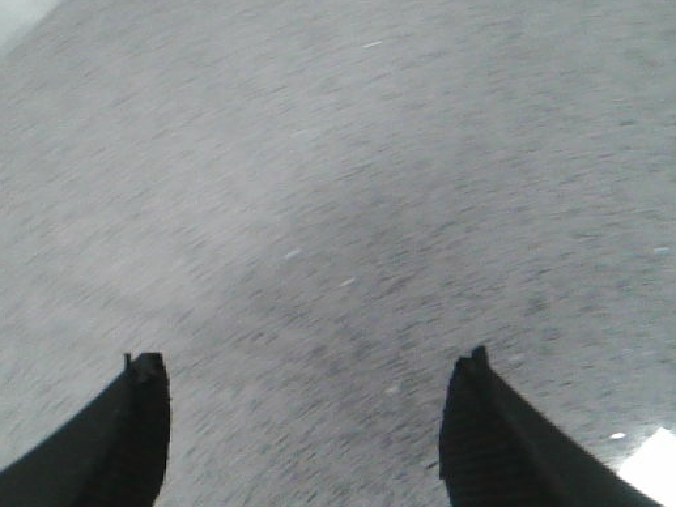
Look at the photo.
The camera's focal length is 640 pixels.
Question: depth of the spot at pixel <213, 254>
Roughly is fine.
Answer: That's 379mm.

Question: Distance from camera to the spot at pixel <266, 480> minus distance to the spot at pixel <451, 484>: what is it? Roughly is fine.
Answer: Depth difference is 233mm.

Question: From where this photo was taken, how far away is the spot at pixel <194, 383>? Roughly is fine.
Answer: It's 365mm away.

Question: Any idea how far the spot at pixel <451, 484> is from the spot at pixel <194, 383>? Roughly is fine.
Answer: Estimated: 273mm.

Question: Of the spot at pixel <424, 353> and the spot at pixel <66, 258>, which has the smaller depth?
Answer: Closer: the spot at pixel <424, 353>

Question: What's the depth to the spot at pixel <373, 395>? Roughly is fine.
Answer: Somewhere near 344mm.

